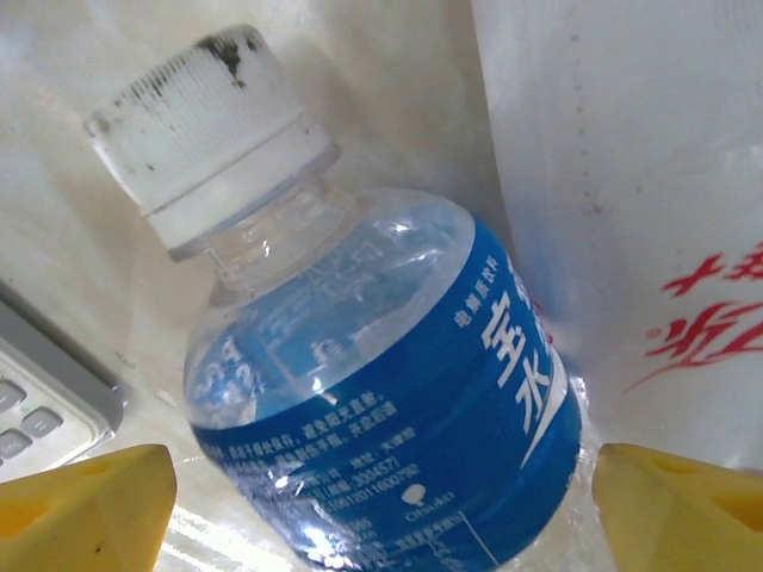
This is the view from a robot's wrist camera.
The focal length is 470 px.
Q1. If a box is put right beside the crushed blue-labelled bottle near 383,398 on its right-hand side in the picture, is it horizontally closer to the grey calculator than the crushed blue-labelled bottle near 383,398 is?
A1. no

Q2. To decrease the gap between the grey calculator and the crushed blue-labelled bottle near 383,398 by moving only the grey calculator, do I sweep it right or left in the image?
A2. right

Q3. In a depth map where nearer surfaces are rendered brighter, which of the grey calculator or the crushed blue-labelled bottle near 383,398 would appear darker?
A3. the grey calculator

